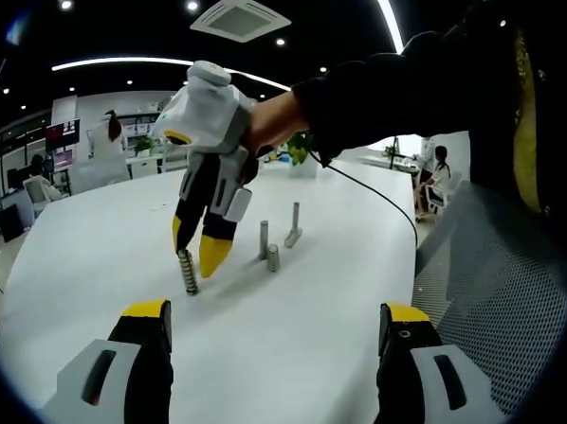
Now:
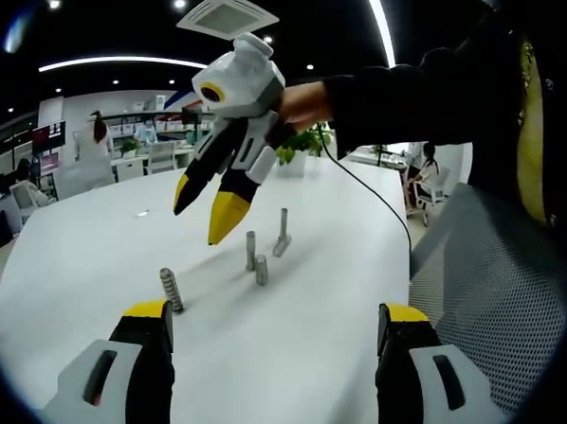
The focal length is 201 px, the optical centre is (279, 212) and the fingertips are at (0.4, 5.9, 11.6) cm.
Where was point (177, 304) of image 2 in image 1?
[192, 285]
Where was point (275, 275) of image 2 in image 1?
[286, 264]
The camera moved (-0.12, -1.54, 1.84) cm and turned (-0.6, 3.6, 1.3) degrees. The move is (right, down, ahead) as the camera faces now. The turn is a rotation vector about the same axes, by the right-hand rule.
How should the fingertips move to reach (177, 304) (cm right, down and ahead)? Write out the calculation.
Same point in image 1: (192, 285)
Lens distortion: too large to triangulate
Depth ≈ 18.2 cm
Right of the camera ≈ -11.1 cm
Down from the camera ≈ 10.0 cm
Offset = (right, down, depth) - fingertips = (-11.1, 10.0, 18.2) - (0.4, 5.9, 11.6) = (-11.5, 4.1, 6.6) cm
Between the fingers? no
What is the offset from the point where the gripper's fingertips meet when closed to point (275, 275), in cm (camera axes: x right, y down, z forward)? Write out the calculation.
Same point in image 1: (286, 264)
Lens distortion: too large to triangulate
Depth ≈ 26.5 cm
Right of the camera ≈ -0.6 cm
Down from the camera ≈ 8.6 cm
Offset = (right, down, depth) - fingertips = (-0.6, 8.6, 26.5) - (0.4, 5.9, 11.6) = (-1.0, 2.7, 14.9) cm
Between the fingers? no
